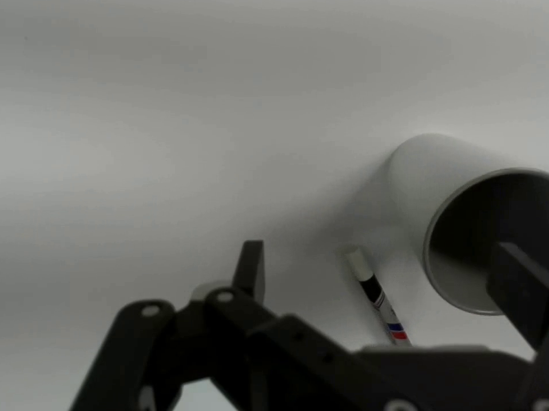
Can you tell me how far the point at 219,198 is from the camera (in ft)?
1.118

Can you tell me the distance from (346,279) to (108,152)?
0.721ft

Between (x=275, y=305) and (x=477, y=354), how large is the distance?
29.1cm

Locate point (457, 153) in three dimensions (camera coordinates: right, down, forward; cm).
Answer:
(11.1, -3.2, 24.8)

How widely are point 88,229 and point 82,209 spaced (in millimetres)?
17

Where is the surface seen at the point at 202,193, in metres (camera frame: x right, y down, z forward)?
(-0.057, -0.010, 0.340)

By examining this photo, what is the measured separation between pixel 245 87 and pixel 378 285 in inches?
7.63

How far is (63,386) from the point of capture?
42.1 centimetres

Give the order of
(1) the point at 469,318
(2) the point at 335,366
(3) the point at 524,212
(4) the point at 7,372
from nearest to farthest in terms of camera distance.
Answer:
(2) the point at 335,366 < (3) the point at 524,212 < (1) the point at 469,318 < (4) the point at 7,372

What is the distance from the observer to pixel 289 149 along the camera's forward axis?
0.323m

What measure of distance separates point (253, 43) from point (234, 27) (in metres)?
0.017

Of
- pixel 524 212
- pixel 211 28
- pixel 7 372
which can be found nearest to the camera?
pixel 524 212

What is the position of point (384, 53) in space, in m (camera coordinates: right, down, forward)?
(0.078, -0.108, 0.294)

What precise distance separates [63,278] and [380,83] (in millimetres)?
311

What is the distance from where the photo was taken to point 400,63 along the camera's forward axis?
29.6 cm

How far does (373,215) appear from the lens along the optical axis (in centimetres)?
33.9

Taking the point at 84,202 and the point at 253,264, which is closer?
the point at 253,264

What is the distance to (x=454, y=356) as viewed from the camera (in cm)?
9.2

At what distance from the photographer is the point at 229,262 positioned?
1.188 feet

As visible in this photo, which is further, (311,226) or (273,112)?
(311,226)

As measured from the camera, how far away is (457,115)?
12.07 inches

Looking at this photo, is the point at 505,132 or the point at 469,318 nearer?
the point at 505,132

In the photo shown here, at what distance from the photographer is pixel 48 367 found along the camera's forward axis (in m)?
0.413
